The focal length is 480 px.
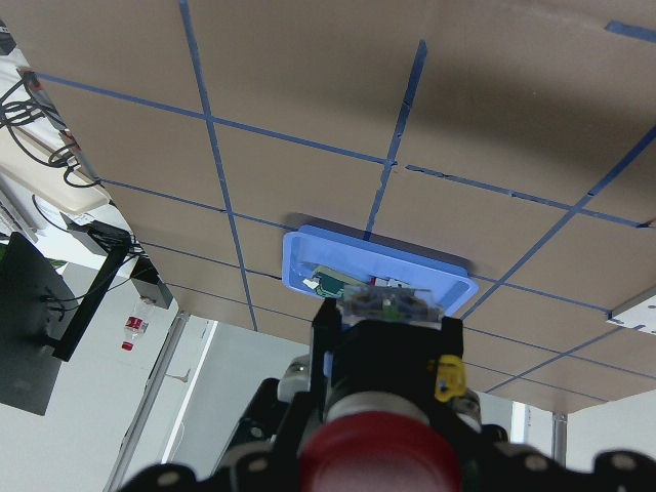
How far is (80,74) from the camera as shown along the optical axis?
0.591 m

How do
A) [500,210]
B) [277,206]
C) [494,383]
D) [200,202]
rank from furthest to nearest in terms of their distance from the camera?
[494,383], [200,202], [277,206], [500,210]

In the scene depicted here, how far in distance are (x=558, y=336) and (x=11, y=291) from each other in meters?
1.134

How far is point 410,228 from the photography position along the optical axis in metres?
0.721

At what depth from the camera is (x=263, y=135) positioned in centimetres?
61.1

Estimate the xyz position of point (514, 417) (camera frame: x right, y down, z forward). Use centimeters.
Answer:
(63.2, 59.1, 163.8)

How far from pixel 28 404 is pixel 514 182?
3.893ft

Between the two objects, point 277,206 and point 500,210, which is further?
point 277,206

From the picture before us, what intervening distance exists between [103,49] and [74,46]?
38 millimetres

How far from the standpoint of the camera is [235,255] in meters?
0.979

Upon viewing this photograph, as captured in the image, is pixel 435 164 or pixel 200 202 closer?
pixel 435 164

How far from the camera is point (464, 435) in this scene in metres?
0.133

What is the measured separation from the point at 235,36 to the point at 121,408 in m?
2.066

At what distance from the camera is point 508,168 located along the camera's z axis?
0.556 metres

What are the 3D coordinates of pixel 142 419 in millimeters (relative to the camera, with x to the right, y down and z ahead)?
(-560, 520, 1425)

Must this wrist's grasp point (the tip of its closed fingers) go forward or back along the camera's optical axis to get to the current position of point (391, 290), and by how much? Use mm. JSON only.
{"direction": "forward", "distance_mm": 27}

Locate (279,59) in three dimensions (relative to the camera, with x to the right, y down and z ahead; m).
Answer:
(-0.053, -0.193, 0.495)

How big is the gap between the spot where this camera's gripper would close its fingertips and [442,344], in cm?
3.6

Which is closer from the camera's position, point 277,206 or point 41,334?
point 277,206

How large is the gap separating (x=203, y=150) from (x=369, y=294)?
546 millimetres

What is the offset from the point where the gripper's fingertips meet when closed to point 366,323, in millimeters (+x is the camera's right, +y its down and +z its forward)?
(1, -31, 6)

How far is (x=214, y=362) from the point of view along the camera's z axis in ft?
7.310

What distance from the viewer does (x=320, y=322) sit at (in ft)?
0.548

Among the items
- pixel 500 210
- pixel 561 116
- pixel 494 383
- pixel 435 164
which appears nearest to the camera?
pixel 561 116

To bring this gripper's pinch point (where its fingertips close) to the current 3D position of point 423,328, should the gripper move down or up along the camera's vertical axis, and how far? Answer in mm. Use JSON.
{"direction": "up", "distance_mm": 29}

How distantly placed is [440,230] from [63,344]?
3.257ft

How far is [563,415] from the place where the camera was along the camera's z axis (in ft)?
4.875
